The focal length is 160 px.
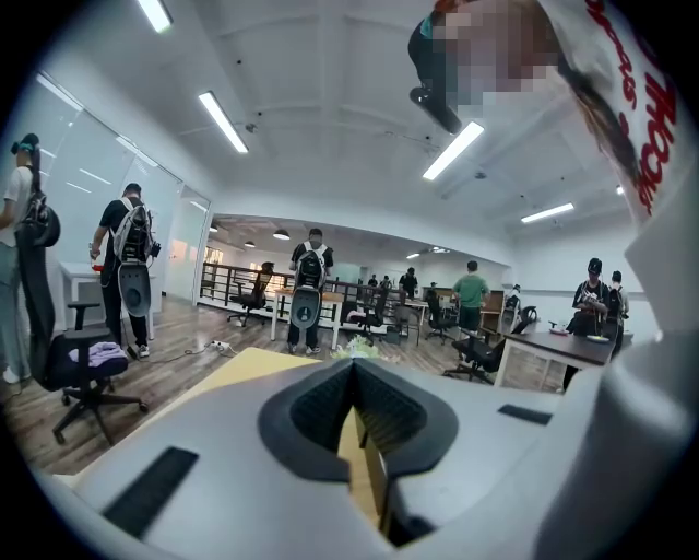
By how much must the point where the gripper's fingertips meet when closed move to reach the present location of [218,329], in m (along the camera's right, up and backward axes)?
(-1.923, -0.694, -1.883)

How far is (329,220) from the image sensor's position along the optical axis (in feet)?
10.502

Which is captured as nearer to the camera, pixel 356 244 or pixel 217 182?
pixel 217 182

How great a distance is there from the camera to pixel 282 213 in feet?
10.257

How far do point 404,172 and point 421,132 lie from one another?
1.046 metres

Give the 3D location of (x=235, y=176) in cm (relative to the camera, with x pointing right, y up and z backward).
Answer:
(-266.8, 240.0, -303.3)

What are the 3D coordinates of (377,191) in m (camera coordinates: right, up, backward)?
(0.609, 1.896, -3.310)

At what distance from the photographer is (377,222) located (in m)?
3.287

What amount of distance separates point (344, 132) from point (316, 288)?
281.9cm

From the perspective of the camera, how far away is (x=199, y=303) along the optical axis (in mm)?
2914

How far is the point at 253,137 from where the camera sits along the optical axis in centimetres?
240.6

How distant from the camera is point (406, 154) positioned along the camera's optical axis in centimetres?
265.4

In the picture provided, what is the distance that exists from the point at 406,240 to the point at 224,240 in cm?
532.0

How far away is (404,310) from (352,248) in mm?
2405

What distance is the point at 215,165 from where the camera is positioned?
99.45 inches

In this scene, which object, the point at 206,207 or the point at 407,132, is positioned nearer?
the point at 407,132

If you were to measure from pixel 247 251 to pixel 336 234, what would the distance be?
2911mm

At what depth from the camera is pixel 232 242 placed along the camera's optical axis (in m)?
4.573

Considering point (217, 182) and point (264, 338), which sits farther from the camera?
point (217, 182)

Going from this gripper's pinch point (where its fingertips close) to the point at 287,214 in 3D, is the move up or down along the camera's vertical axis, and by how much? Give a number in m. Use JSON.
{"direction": "up", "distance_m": 1.369}

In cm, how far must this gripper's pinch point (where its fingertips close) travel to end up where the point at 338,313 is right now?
223.5

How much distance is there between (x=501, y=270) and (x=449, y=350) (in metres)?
3.564

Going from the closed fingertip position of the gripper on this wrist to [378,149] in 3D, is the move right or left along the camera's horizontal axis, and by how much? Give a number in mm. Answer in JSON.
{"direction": "right", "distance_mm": 555}

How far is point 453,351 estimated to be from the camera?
2565mm

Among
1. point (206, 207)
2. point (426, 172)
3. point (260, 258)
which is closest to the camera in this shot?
point (426, 172)

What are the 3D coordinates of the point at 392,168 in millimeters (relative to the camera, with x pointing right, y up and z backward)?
(937, 2384, -3116)

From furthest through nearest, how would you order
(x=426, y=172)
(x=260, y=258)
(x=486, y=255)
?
(x=260, y=258)
(x=486, y=255)
(x=426, y=172)
